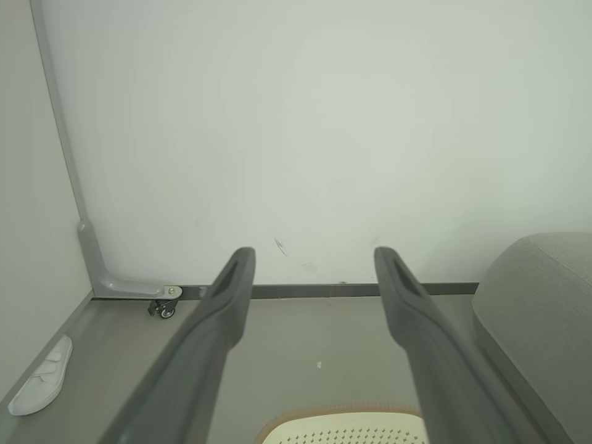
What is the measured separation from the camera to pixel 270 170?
70.1 centimetres

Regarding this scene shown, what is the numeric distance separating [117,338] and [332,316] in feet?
1.714

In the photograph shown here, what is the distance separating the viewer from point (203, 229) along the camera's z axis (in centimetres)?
76.4

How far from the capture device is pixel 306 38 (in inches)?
22.55

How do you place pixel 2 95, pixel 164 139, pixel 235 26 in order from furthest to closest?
pixel 164 139 → pixel 235 26 → pixel 2 95

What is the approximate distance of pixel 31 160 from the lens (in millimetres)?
535

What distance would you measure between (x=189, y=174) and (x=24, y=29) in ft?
1.171

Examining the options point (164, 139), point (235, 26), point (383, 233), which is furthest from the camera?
point (383, 233)

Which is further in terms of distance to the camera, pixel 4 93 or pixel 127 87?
pixel 127 87

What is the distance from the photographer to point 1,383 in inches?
19.70

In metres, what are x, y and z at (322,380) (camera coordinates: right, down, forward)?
(0.059, 0.344, 0.656)

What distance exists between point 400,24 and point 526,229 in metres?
0.691

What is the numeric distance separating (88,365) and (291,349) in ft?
1.434

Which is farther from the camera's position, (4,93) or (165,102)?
(165,102)

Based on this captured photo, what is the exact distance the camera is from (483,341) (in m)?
0.702

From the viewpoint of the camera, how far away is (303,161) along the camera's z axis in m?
0.696

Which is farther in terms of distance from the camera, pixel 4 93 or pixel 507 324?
pixel 507 324

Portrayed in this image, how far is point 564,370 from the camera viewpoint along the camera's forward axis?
0.462 metres

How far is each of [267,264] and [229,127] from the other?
14.58 inches

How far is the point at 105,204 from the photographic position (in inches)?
28.04

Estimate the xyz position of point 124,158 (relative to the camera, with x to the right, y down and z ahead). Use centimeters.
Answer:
(-36.7, -13.7, 66.5)

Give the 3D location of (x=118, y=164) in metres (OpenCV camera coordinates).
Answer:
(-0.382, -0.125, 0.670)

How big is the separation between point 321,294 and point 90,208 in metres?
0.620
